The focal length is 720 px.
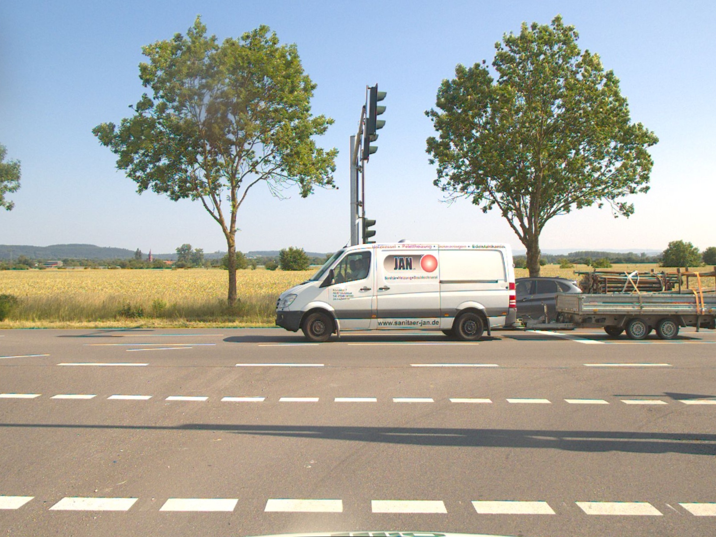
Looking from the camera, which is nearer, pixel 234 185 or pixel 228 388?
pixel 228 388

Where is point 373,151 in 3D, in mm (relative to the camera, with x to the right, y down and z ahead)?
(469, -3343, 21563)

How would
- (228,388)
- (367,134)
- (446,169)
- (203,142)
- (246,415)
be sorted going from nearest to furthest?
(246,415)
(228,388)
(367,134)
(203,142)
(446,169)

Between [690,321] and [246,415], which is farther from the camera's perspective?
[690,321]

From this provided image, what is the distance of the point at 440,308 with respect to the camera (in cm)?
1729

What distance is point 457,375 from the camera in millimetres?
11043

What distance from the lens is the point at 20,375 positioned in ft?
35.2

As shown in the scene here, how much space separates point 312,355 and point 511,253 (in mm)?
6259

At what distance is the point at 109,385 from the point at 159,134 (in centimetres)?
2518

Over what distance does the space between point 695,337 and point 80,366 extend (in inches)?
565

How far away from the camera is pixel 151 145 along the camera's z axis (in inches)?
1153

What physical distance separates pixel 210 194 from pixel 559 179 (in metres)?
15.4

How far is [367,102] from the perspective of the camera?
60.8ft

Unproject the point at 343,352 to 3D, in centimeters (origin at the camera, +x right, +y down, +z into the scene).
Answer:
(-29, 163, 1467)

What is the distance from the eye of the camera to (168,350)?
1500cm

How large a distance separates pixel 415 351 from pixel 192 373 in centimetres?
529

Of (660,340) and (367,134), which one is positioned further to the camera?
(367,134)

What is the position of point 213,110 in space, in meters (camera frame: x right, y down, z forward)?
(-5.91, -6.18, 29.52)

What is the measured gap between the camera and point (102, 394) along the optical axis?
29.9 feet

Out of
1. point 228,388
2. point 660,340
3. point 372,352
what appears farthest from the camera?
point 660,340

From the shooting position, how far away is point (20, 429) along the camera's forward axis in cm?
695

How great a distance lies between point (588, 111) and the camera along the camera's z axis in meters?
32.4

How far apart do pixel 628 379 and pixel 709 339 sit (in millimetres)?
7918
